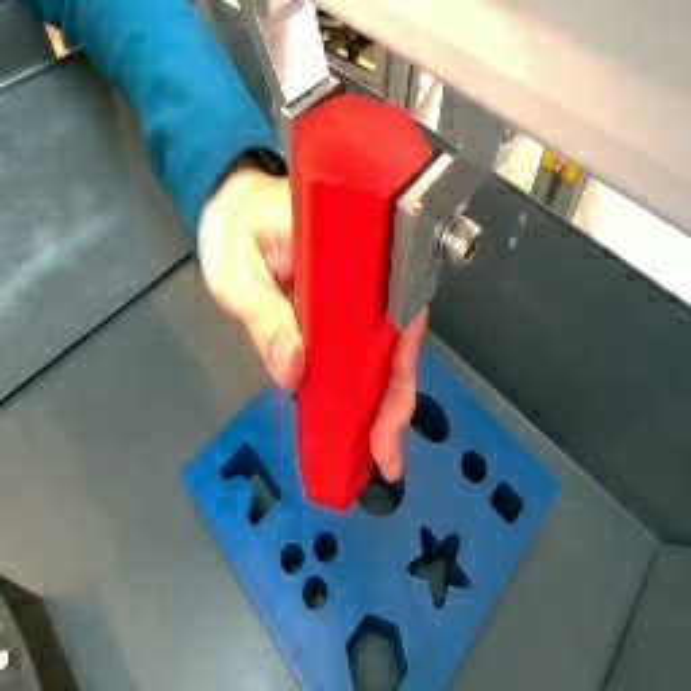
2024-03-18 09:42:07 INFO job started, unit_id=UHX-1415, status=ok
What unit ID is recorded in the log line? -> The unit ID in the log line is UHX-1415.
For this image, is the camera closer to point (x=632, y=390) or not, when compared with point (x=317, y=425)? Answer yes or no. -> No
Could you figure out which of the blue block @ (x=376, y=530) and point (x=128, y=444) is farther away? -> Point (x=128, y=444) is further.
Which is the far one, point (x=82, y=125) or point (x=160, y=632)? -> It would be point (x=82, y=125).
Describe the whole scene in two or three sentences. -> A metal gripper holds a long red block with a many-sided end while a person's hand, in a blue sleeve, also grasps it. Below is a blue board with cut-out holes of various shapes, resting on a dark grey surface. Dark panels surround the work area.
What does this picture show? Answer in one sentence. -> A person's hand and a metal gripper are both holding a long red block above a blue board with shaped holes.
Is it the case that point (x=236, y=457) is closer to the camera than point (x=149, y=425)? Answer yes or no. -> Yes
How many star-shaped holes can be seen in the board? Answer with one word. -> One
